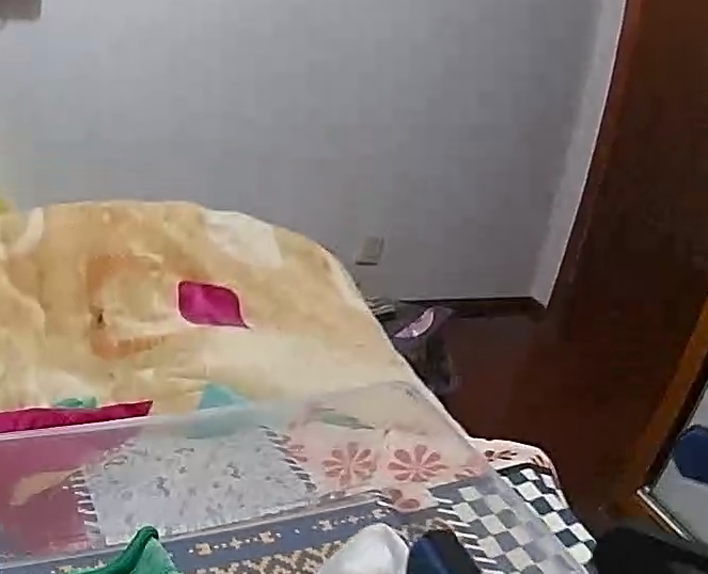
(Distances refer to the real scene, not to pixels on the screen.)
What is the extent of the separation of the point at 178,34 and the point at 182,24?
0.03 m

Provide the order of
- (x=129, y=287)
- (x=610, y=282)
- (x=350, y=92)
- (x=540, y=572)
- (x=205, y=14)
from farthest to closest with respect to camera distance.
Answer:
(x=610, y=282) → (x=350, y=92) → (x=205, y=14) → (x=129, y=287) → (x=540, y=572)

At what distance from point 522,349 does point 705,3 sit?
4.651ft

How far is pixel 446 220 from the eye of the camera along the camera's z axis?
2.21m

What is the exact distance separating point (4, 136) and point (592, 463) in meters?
1.77

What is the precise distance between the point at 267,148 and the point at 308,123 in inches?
5.37

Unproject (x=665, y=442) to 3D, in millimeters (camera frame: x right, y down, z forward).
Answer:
(773, 341, 1438)

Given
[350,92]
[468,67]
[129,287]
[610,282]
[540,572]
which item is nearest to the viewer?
[540,572]

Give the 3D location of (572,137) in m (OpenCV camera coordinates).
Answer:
(0.852, -0.578, 2.382)

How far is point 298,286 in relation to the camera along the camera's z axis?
0.91 metres

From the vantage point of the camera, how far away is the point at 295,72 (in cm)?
168.1

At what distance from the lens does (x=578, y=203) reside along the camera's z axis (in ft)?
8.05

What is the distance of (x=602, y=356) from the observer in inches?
90.86

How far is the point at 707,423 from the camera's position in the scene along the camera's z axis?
1.35 meters

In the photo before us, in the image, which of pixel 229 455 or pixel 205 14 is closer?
pixel 229 455

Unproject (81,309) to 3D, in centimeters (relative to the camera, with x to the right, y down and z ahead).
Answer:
(-31.7, 2.3, 72.3)

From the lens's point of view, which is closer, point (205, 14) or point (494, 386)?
point (205, 14)

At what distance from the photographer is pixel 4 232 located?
0.75m

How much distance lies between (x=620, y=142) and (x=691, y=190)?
14.10 inches

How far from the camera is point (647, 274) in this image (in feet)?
7.04

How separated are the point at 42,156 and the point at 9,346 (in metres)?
0.92

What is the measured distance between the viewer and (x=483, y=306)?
8.226 feet

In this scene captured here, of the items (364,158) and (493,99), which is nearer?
(364,158)
